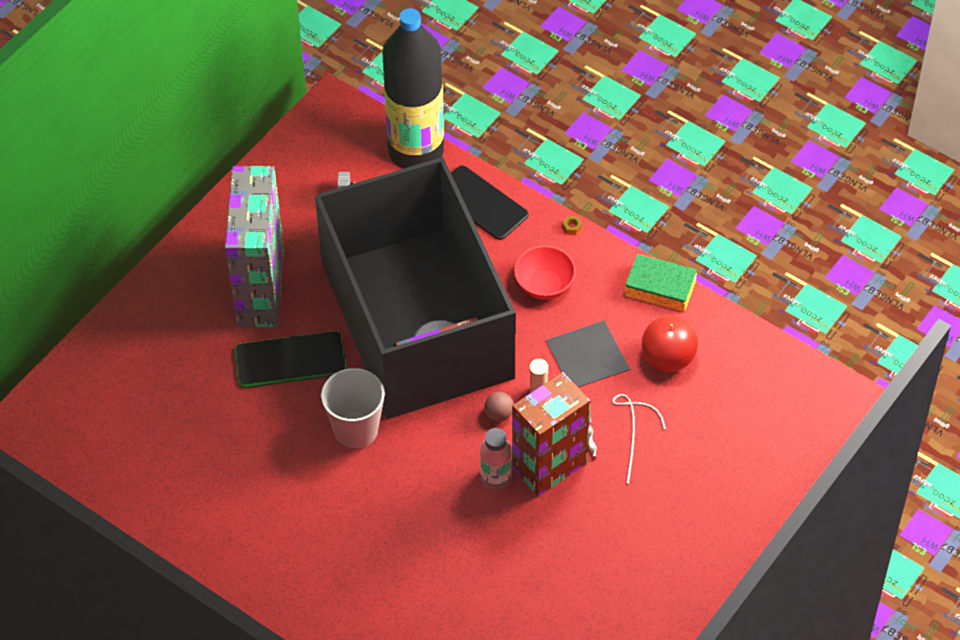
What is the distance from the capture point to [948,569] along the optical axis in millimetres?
4328

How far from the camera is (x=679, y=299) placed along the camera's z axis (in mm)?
3716

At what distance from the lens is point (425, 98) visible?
3.758m

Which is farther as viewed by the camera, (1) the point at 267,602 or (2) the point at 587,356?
(2) the point at 587,356

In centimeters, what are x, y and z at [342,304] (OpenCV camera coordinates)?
(-20.4, -2.3, 371.5)

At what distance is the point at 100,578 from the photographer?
332.2 cm

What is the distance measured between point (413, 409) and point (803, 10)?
178.0cm

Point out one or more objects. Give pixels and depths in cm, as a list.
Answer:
- phone (289, 359): 368.6 cm
- ball (498, 406): 359.9 cm

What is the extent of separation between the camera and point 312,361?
3.684 m

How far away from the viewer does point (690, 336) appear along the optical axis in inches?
143.07

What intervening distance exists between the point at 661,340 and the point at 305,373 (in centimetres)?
52.3

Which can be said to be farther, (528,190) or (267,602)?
(528,190)

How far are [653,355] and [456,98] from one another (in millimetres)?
1425

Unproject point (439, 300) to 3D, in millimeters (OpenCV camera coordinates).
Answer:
(-61, -29, 3751)

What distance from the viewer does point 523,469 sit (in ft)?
11.643

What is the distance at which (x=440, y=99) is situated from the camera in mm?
3797

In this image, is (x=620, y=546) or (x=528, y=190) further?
(x=528, y=190)

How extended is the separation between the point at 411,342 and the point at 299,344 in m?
0.260
